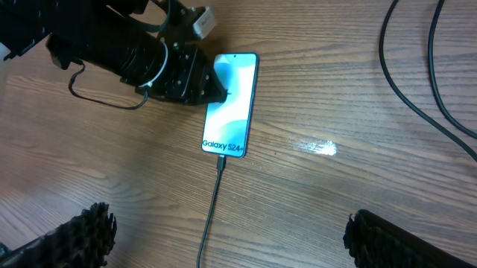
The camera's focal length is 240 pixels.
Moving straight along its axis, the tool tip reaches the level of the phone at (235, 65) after 31 cm.
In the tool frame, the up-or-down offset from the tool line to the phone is 1 cm up.
